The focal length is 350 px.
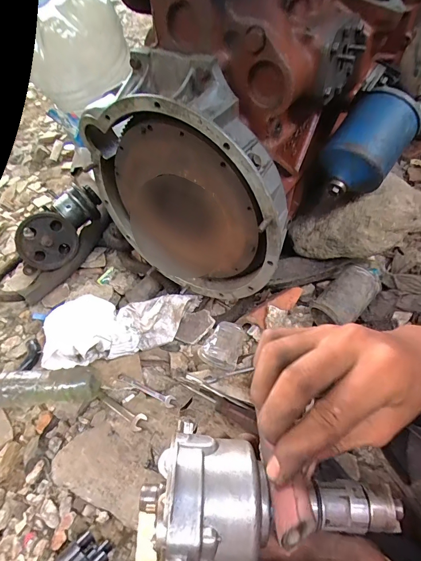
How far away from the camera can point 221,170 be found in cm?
45.6

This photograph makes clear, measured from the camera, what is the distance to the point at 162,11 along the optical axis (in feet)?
1.384

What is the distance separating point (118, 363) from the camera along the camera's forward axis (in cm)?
65.7

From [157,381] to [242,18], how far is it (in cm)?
55.9

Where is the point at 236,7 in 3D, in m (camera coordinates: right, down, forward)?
(0.029, -0.309, 0.390)

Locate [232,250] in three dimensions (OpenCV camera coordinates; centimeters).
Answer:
(3.6, -4.8, 56.2)

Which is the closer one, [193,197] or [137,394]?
[193,197]

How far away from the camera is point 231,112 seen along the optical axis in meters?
0.443

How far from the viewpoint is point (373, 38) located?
17.89 inches

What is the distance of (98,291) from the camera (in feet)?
2.446

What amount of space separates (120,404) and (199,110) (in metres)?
0.485

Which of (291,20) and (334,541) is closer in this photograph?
(334,541)

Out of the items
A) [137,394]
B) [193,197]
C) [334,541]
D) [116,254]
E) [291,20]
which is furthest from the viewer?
[116,254]

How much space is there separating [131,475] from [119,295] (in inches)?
13.90

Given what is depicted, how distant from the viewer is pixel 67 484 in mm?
544

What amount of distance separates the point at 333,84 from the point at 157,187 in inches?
11.29

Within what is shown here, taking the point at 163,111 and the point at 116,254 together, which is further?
the point at 116,254

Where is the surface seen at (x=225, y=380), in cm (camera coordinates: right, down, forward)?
(2.7, 18.1, 62.7)

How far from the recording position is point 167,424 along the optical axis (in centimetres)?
57.5

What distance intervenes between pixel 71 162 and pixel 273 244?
0.855m

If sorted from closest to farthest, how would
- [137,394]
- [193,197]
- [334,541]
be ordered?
[334,541] < [193,197] < [137,394]

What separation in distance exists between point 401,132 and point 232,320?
1.366 ft

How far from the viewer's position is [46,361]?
597mm
